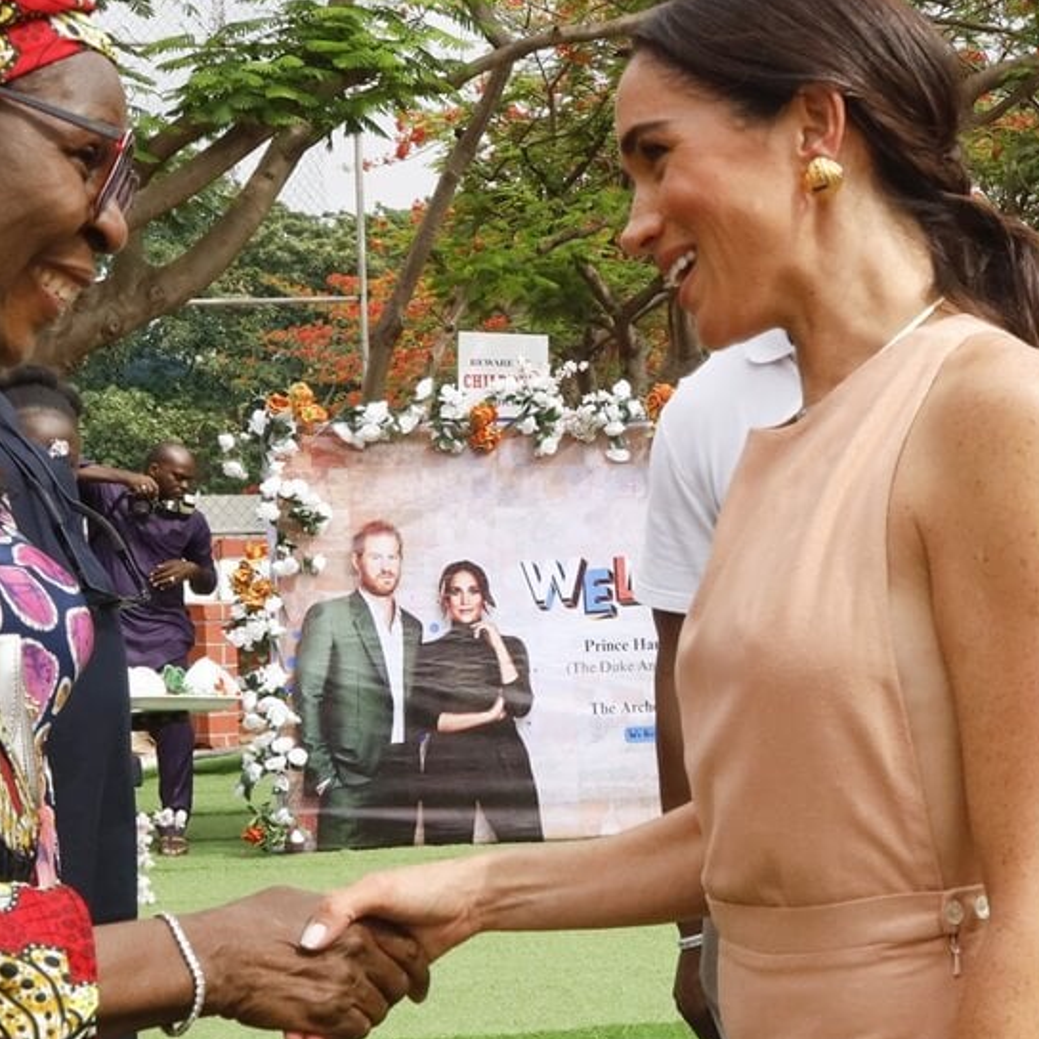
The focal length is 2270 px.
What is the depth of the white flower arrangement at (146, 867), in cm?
939.8
